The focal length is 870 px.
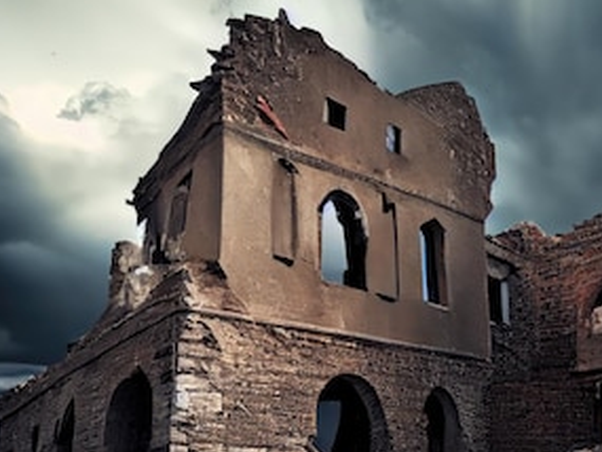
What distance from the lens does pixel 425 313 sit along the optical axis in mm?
19782

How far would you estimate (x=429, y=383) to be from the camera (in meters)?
19.2

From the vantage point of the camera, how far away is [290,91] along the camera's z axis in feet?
60.5

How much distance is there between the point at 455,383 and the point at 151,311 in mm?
7602

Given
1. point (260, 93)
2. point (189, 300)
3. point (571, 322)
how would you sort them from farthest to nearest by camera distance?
point (571, 322) > point (260, 93) > point (189, 300)

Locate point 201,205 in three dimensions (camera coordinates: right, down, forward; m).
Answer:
(-1.95, -0.40, 17.21)

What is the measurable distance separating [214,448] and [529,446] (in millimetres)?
9381

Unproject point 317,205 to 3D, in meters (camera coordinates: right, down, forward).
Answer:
(0.36, -0.42, 18.20)

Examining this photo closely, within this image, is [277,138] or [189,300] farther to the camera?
[277,138]

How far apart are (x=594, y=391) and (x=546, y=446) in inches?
90.0

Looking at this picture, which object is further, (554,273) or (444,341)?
(554,273)

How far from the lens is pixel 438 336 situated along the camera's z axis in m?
19.8

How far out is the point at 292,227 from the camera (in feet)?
57.7

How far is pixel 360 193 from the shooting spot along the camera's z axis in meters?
19.3

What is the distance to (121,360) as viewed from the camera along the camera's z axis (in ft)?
55.7

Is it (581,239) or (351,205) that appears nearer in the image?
(351,205)

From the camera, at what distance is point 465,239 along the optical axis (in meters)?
21.5

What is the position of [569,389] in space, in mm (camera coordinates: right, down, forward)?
(6751, 4118, 21752)

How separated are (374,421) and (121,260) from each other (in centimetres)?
658

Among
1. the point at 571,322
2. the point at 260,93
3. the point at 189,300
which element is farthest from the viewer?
the point at 571,322

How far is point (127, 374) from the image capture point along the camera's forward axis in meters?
16.6

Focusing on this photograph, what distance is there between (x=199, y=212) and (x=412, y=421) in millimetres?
6373

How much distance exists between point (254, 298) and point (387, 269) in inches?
160
